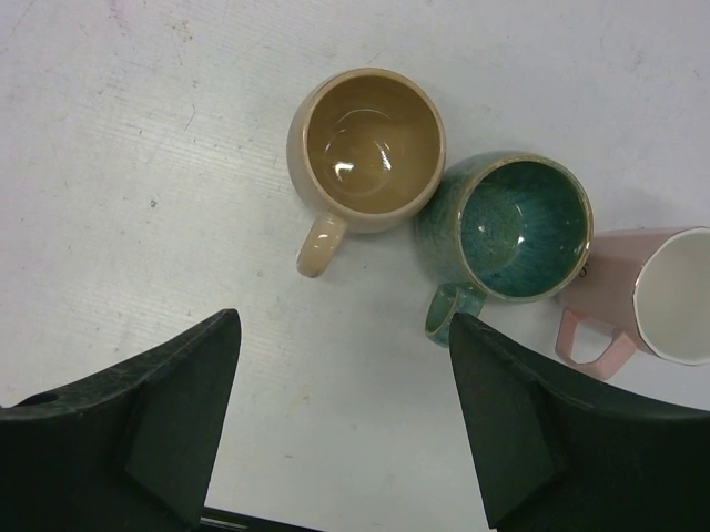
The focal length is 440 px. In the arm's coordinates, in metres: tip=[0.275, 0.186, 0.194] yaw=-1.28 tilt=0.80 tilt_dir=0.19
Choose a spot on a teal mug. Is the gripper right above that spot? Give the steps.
Teal mug: at (504, 227)
Going straight down, the gripper lands at: (326, 270)
Error right in the picture ≈ 0.138 m
Error up in the picture ≈ 0.034 m
Picture right, in the arm's axes = (cos(yaw), sin(yaw)) = (cos(-1.28), sin(-1.28)) = (0.287, -0.958)
Picture up, in the arm's axes = (-sin(yaw), cos(yaw)) = (0.958, 0.287)
Move = error right × picture right + error up × picture up = 0.138 × (0.287, -0.958) + 0.034 × (0.958, 0.287) = (0.072, -0.122) m
New position = tip + move = (0.275, 0.186) + (0.072, -0.122) = (0.347, 0.064) m
Length of the move = √(0.072² + (-0.122)²) = 0.142 m
Lined up (within 0.02 m)? 0.142 ≥ 0.02, so no
